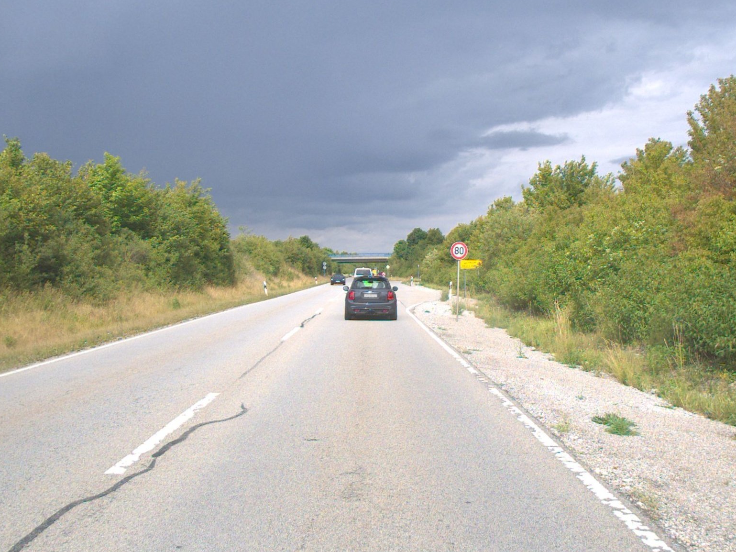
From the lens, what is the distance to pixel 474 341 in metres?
18.9

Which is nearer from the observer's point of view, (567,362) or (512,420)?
(512,420)

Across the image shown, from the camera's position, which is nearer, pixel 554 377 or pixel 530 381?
pixel 530 381

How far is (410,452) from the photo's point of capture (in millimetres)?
6652

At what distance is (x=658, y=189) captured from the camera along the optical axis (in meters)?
23.7

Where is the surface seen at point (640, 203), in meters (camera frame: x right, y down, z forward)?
(7.82, -2.00, 21.99)

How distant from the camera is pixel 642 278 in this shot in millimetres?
16201

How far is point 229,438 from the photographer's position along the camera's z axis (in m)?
7.29

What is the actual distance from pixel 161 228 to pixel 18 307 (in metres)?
18.0

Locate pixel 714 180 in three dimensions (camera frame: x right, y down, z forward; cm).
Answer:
(872, -230, 1921)

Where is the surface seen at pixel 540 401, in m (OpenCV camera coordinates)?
(2.17, 1.50, 9.68)

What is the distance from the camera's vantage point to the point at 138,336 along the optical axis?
1956 cm

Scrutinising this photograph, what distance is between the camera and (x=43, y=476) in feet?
19.6

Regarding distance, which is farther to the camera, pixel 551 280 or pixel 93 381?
pixel 551 280

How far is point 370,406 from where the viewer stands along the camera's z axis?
9014 mm

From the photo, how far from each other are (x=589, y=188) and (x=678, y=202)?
22829 millimetres

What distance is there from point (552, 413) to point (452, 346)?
7645 millimetres

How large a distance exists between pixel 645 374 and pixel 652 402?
263 cm

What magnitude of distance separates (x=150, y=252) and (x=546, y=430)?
3356 cm

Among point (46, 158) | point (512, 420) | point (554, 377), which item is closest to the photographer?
point (512, 420)

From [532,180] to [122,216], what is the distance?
91.6ft

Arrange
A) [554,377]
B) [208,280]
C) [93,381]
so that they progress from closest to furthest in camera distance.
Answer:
[93,381], [554,377], [208,280]

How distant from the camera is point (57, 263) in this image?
2710cm
